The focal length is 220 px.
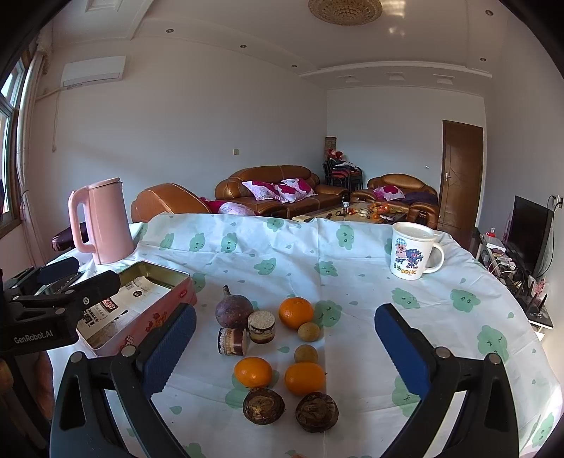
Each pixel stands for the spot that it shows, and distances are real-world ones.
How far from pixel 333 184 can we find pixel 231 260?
13.232 feet

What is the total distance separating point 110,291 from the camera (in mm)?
120

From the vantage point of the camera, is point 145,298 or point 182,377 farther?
point 145,298

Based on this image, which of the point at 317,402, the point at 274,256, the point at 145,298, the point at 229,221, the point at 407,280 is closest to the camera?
the point at 317,402

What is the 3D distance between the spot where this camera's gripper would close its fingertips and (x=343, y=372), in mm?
147

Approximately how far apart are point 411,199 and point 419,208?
272 mm

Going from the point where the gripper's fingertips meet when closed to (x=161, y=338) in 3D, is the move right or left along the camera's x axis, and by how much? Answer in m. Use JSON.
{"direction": "left", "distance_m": 0.052}

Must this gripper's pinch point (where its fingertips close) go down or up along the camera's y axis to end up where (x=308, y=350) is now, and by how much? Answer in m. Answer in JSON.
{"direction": "down", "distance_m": 0.082}

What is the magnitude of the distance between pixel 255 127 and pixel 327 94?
2500 mm

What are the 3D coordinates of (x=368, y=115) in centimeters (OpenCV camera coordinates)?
(176.7, -269.7, 377.4)

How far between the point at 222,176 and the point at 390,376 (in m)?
3.08

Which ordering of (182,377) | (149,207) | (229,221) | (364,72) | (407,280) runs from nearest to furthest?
(182,377) < (407,280) < (229,221) < (149,207) < (364,72)

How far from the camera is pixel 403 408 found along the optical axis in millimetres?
146

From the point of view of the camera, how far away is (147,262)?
13.97 inches

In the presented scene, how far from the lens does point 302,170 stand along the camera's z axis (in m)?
3.75

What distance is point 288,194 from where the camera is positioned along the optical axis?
2926mm

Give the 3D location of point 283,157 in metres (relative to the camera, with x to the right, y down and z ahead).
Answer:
(-0.016, -1.529, 3.682)

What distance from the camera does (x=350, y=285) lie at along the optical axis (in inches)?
14.79

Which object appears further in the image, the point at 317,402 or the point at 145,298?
the point at 145,298

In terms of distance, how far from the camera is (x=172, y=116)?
6.838 feet

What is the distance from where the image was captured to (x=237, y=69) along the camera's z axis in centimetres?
248.5

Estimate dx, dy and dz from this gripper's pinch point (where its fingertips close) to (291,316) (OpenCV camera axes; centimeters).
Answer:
(0.7, 5.9, 14.0)

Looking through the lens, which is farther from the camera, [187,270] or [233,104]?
[233,104]

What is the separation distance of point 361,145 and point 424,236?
449.0 centimetres

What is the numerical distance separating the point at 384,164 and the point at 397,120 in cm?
101.2

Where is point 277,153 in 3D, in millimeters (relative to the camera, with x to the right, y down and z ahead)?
(-133, -1553, 3557)

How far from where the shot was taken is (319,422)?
13.5 centimetres
